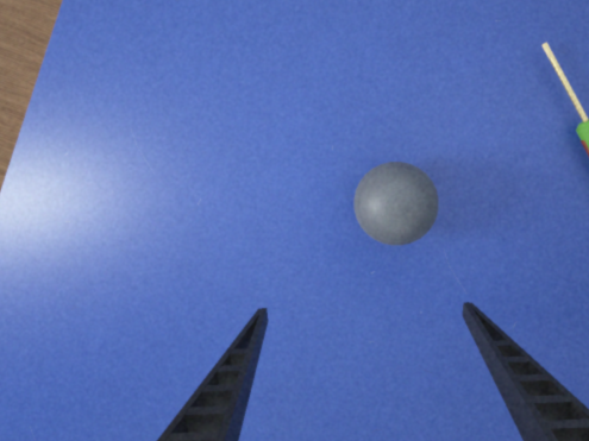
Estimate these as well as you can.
Prompt: Closer to the TCP: the surface at (x=42, y=190) or the ball at (x=396, y=203)?
(A) the surface at (x=42, y=190) (B) the ball at (x=396, y=203)
Response: (B) the ball at (x=396, y=203)

Prompt: my fingertips and the surface at (x=358, y=347): how far apart?
(A) 4.7 inches (B) 3.0 inches (C) 12.3 inches (D) 7.6 inches
Response: (A) 4.7 inches

